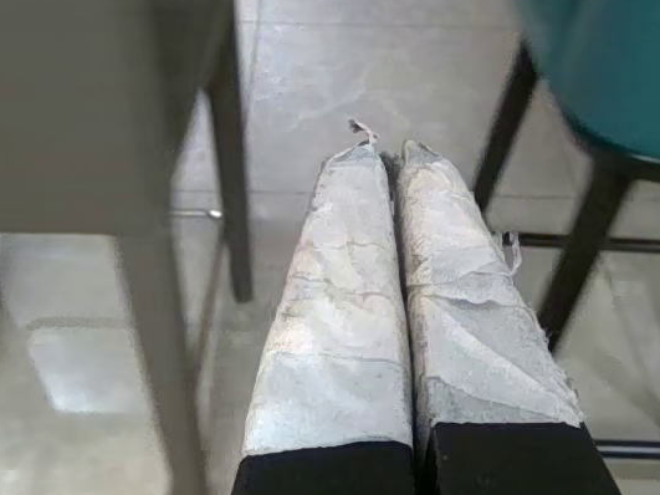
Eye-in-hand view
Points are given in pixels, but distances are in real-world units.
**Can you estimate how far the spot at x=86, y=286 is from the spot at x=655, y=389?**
~85.6 centimetres

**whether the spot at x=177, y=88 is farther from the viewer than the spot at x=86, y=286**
nope

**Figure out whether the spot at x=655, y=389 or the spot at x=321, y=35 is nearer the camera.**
the spot at x=655, y=389

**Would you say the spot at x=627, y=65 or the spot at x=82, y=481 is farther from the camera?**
the spot at x=82, y=481

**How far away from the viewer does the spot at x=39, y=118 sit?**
~49.8 centimetres

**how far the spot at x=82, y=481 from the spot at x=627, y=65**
~81.1 centimetres

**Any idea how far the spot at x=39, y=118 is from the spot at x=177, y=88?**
~16.8 centimetres

